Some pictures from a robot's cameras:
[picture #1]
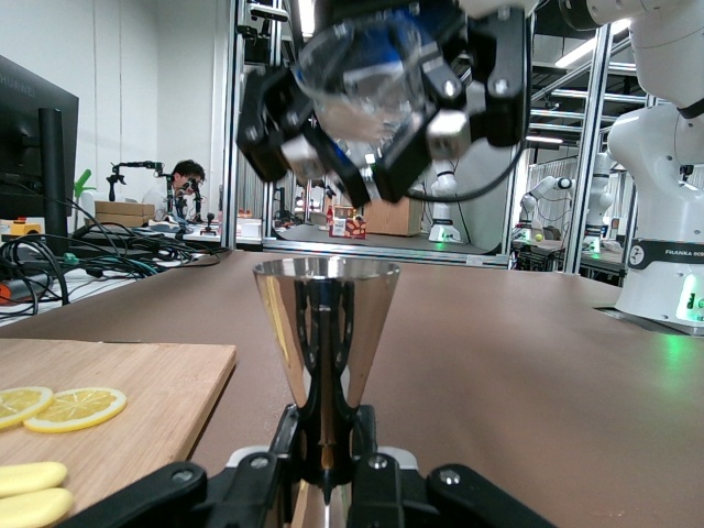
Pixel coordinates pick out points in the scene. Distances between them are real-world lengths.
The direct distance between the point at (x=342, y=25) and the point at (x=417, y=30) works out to 3.8cm.
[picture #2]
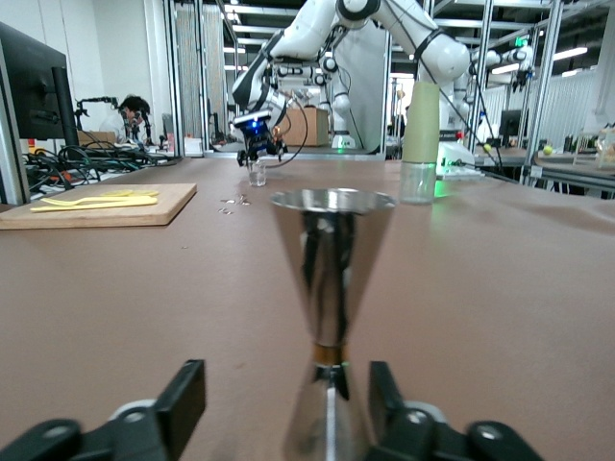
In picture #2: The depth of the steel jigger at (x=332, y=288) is 14.4cm.
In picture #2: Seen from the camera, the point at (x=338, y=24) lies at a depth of 104.7cm.
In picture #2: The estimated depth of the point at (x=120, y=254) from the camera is 42.5cm.
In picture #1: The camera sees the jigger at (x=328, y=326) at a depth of 12.4cm.
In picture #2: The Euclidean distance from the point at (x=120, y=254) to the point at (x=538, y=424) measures 41.6cm.
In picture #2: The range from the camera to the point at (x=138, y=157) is 156.0cm.
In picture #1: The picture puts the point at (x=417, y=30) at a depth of 21.1cm.
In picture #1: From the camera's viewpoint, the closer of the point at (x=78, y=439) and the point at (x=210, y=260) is the point at (x=78, y=439).
